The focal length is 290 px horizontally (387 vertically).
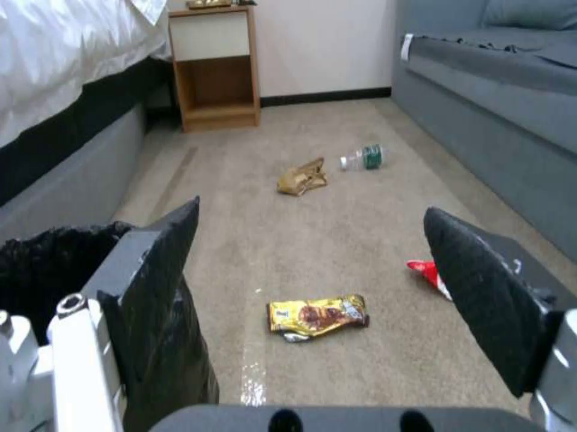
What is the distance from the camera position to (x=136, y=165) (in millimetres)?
1256

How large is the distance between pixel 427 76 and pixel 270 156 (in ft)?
2.360

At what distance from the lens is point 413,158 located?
1.151m

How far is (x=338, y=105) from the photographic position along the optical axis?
1.762 m

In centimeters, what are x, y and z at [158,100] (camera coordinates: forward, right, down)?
(175.7, -77.6, -51.5)

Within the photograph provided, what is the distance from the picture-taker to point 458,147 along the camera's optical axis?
3.535 ft

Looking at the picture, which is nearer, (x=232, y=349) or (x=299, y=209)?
(x=232, y=349)

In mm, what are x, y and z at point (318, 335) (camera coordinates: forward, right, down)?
(576, 62, 179)

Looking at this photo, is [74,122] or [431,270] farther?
[74,122]

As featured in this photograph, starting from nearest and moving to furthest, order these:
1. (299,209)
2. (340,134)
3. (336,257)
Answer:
(336,257), (299,209), (340,134)

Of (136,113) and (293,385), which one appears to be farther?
(136,113)

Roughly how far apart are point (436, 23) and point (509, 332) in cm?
177.9

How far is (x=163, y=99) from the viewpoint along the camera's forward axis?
1755 millimetres

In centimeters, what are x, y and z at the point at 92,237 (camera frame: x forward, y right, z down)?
(34.0, -22.7, 2.0)

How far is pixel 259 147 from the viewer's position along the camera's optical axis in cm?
134.0

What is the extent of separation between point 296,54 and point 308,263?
4.207 ft

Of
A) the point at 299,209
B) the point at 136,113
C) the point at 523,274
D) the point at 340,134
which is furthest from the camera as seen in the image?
the point at 340,134

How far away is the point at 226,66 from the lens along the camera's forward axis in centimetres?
168.1

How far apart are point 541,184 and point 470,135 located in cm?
31.4

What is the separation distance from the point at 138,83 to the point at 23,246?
3.429 ft

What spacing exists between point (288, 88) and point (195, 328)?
5.505 ft

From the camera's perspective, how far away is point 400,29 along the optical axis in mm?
1595

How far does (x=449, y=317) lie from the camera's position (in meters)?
0.588
